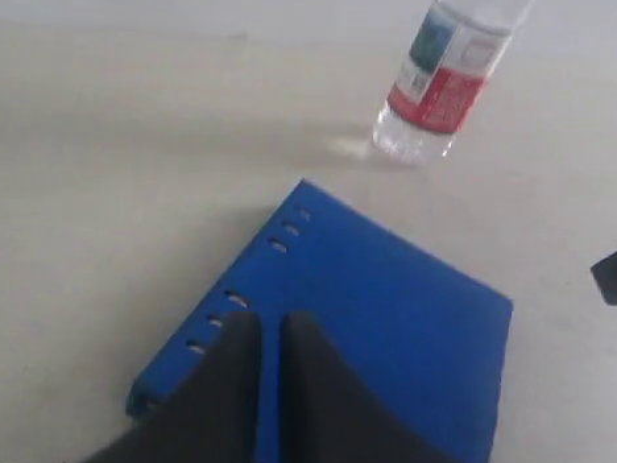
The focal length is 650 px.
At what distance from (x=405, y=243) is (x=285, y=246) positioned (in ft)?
0.237

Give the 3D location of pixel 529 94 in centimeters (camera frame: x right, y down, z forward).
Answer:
(20.5, -12.8, 61.2)

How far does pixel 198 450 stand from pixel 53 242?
264 mm

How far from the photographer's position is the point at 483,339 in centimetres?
32.8

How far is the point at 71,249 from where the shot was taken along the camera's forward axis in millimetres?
315

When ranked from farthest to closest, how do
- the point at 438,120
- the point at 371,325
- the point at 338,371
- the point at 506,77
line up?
the point at 506,77, the point at 438,120, the point at 371,325, the point at 338,371

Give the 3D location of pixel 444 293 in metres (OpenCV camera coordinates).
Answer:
(0.071, 0.032, 0.343)

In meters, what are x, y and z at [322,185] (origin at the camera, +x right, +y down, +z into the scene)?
(0.009, -0.030, 0.414)

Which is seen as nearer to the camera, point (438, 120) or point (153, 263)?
point (153, 263)

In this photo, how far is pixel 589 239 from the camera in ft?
1.503

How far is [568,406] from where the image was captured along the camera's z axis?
335 mm

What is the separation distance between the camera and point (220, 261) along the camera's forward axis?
0.337 m

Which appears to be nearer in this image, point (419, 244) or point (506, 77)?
point (419, 244)

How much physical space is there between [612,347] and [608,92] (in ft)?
1.240

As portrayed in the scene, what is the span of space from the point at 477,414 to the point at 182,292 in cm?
14.6

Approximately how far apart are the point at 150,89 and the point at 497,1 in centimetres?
23.1

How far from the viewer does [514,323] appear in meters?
0.369

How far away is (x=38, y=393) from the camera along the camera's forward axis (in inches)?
10.00

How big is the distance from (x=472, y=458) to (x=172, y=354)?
131 millimetres

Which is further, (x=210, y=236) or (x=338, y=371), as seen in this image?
(x=210, y=236)

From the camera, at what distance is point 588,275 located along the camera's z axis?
42.4 cm

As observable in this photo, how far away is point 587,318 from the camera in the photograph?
39.1 centimetres

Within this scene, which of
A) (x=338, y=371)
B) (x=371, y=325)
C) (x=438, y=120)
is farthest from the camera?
(x=438, y=120)
